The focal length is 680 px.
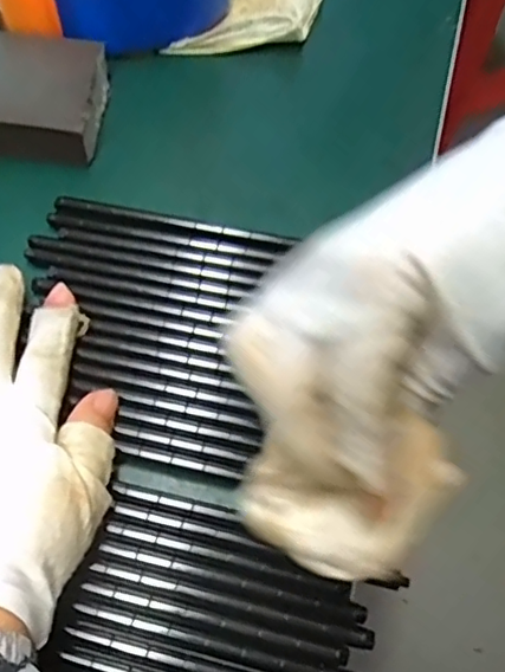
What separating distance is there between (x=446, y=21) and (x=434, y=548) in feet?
2.547

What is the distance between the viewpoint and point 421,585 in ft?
3.231

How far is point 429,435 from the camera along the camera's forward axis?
21.4 cm

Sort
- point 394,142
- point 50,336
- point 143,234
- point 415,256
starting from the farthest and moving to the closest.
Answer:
1. point 394,142
2. point 143,234
3. point 50,336
4. point 415,256

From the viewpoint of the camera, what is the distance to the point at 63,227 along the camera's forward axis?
334 millimetres

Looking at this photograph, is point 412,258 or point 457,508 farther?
point 457,508

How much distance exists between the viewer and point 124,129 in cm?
37.4

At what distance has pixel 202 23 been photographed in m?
0.409

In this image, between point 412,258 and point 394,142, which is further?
point 394,142

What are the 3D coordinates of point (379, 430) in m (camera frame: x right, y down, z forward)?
(0.036, 0.028, 0.200)

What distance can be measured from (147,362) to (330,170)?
0.148 m

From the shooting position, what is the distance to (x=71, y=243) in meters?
0.328

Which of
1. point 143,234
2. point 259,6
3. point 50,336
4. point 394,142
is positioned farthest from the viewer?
point 259,6

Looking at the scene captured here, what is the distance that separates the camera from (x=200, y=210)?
343 millimetres

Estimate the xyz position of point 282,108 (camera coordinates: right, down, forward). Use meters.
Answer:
(0.015, -0.127, 0.394)

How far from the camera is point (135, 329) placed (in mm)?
305

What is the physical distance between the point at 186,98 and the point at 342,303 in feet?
0.784

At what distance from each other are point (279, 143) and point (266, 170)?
0.075 feet

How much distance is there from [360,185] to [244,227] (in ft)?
0.220

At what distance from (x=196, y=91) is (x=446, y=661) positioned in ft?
2.830

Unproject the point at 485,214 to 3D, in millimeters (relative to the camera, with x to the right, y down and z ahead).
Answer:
(66, -34, 204)

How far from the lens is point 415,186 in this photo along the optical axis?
223mm

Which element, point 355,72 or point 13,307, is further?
point 355,72
